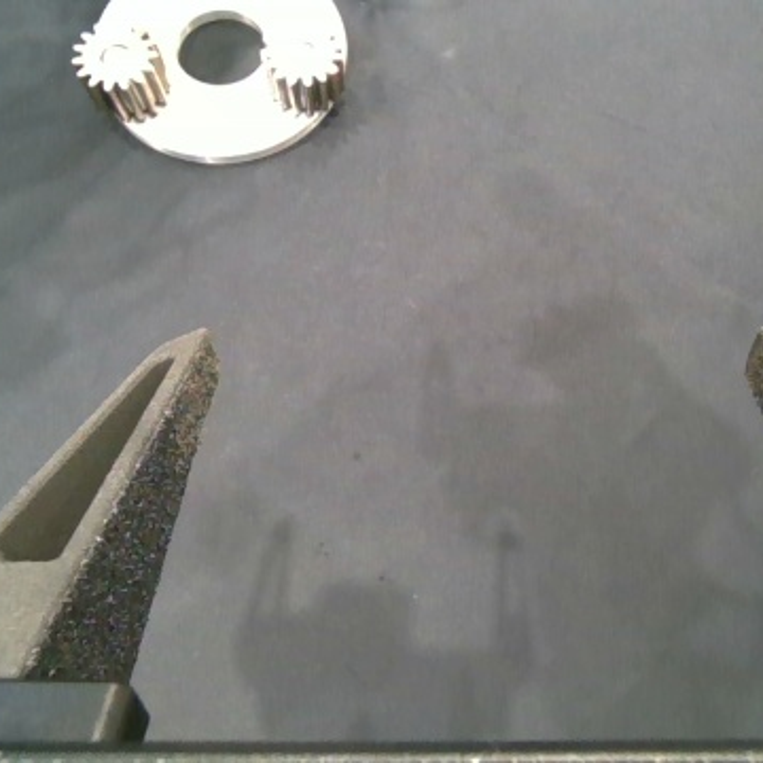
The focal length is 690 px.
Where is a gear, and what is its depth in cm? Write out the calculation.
Position in the image: (119, 62)
Opposite edges: (91, 94), (158, 46)
Apparent size = √((158 - 91)² + (94 - 46)²) = 82 px
True size ≈ 4.3 cm
Distance from the camera = focal length × true size / apparent size = 690 × 4.3 / 82 = 36.2 cm
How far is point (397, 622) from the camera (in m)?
0.313
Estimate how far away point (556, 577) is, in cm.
32.2
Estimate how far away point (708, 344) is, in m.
0.357
